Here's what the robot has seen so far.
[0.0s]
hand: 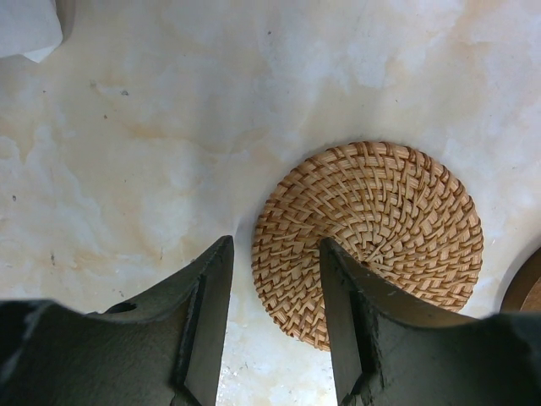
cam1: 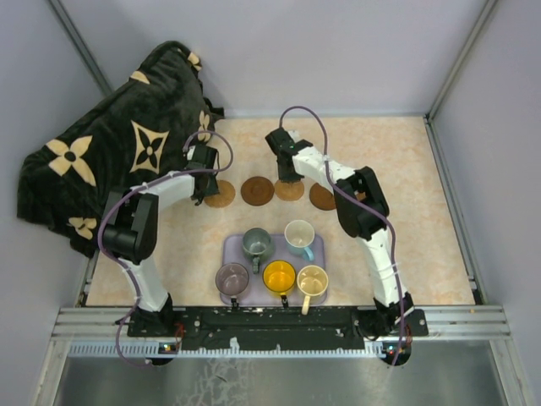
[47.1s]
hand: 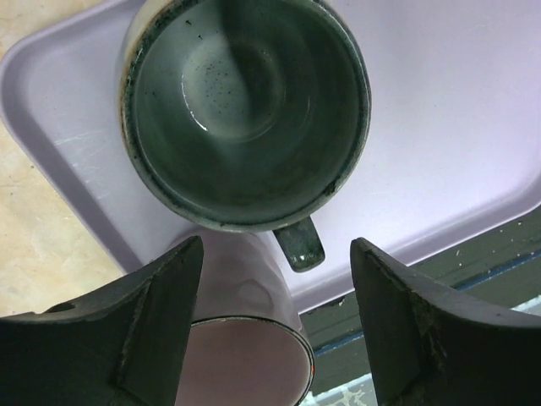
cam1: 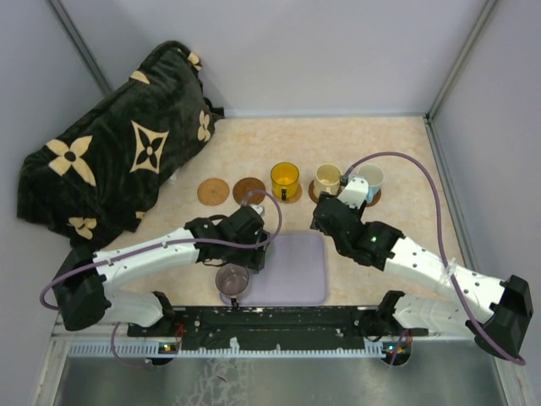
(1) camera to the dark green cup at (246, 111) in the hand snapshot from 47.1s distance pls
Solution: 7.1 in
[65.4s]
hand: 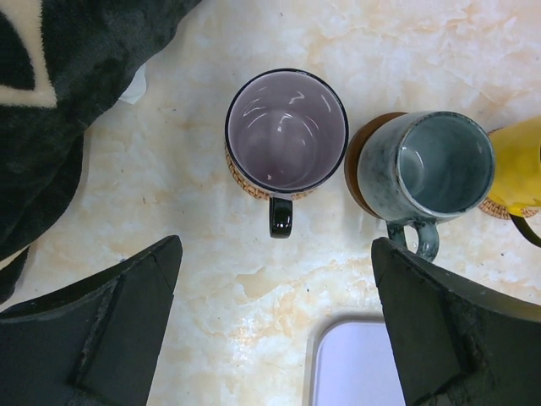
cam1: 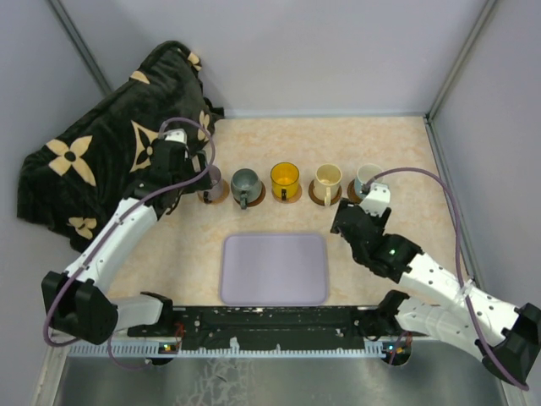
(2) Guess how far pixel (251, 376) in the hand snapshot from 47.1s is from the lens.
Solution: 8.0 in
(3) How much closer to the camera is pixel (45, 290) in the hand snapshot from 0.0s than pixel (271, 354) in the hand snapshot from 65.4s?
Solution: 6.0 in
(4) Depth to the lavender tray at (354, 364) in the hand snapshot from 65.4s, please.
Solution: 12.9 in
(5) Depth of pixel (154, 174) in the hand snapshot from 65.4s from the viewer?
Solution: 12.4 in
